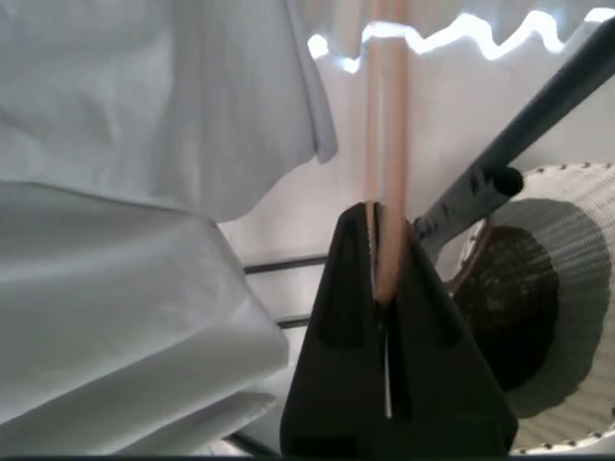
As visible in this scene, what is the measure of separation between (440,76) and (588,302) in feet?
2.370

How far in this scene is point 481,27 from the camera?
1.164m

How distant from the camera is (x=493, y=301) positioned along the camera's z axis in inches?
39.25

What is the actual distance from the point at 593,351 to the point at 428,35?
0.929 meters

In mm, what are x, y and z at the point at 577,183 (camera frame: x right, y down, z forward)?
(468, -81, 687)

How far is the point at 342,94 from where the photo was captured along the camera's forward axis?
1.156m

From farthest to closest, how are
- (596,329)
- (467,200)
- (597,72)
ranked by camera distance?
1. (596,329)
2. (467,200)
3. (597,72)

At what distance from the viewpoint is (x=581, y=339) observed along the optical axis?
748mm

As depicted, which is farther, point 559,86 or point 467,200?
point 467,200

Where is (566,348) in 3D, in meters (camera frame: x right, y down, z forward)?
(0.507, 0.232, 0.774)

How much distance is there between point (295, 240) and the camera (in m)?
1.071

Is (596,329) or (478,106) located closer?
(596,329)

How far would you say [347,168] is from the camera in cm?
111.2

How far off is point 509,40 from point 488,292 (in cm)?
74.4

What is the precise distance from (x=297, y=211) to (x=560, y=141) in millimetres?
768

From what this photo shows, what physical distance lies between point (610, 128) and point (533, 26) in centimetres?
37.1

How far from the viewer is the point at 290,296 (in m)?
1.040

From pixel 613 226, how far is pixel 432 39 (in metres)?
0.741

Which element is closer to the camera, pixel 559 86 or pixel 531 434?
pixel 559 86

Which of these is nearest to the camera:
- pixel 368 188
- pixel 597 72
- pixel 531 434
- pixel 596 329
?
pixel 597 72

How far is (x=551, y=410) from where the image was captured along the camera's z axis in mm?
642

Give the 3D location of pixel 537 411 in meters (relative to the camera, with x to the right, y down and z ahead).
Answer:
(0.380, 0.300, 0.657)

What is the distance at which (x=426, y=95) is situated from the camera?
45.33 inches
